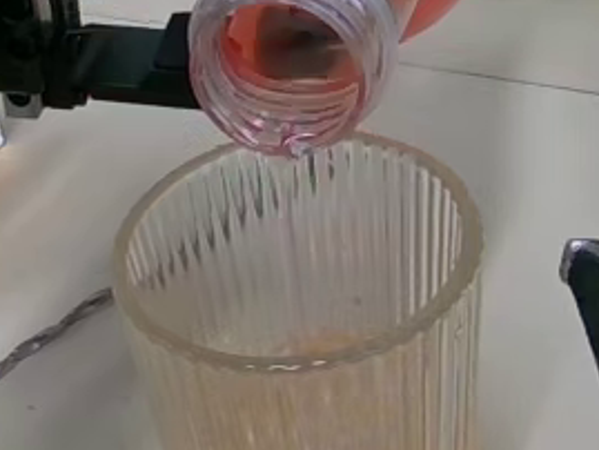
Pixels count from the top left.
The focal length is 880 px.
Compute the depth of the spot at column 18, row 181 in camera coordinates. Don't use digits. Thirty-five centimetres
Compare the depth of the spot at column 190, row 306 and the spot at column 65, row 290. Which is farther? The spot at column 65, row 290
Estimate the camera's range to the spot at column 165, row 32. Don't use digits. Twenty-one centimetres
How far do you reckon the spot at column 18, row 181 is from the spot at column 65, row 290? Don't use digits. Eight centimetres
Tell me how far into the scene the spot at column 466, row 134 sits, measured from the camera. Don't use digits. Thirty-four centimetres
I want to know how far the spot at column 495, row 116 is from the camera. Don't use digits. Thirty-five centimetres
